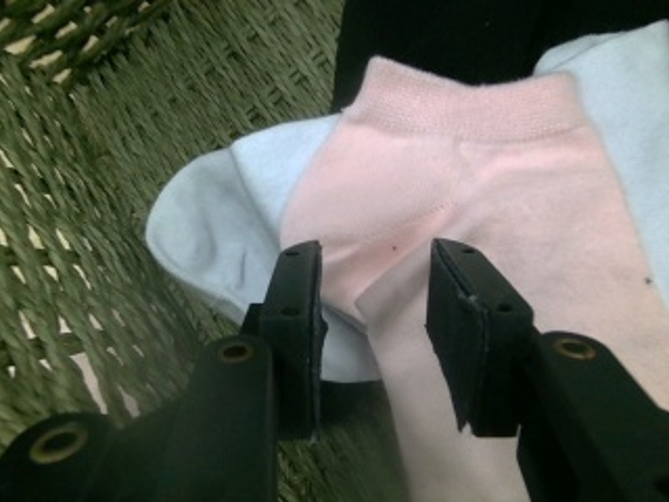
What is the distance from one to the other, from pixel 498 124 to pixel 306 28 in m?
0.088

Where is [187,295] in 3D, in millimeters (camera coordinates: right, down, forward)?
(-56, 17, 174)

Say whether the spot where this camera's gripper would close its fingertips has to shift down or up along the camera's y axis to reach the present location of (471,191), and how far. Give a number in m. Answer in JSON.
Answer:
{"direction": "up", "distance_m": 0.023}

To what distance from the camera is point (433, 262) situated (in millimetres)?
97

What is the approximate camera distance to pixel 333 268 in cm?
12.9

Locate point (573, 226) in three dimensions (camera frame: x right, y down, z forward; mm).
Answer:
(65, -7, 123)

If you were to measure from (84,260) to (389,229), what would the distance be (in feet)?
0.302

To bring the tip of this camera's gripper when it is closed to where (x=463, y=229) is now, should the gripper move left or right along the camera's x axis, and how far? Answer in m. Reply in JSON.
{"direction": "right", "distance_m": 0.024}

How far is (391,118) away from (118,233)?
0.105 meters

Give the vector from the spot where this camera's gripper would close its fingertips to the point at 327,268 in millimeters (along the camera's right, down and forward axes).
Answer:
(-11, -1, 17)

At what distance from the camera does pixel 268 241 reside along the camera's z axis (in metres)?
0.153

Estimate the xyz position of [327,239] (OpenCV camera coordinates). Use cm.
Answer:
(-0.2, -0.3, 13.1)

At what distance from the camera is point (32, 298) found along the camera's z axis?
0.110 m

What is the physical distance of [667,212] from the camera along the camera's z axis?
12.2cm

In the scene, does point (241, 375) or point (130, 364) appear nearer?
point (241, 375)

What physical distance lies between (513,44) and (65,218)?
151 mm

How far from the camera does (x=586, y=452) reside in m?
0.052

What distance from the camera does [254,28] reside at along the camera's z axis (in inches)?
7.03

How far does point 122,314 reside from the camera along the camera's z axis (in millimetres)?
139

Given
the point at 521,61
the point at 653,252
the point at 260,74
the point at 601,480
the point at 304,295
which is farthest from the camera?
the point at 260,74

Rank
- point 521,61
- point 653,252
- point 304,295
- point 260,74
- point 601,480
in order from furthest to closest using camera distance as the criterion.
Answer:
point 260,74
point 521,61
point 653,252
point 304,295
point 601,480

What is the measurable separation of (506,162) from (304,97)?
8.2 centimetres

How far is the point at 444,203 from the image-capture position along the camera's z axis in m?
0.129

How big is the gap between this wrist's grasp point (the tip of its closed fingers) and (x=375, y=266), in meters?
0.008

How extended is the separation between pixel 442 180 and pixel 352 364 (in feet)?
0.204

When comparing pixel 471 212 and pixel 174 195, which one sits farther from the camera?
pixel 174 195
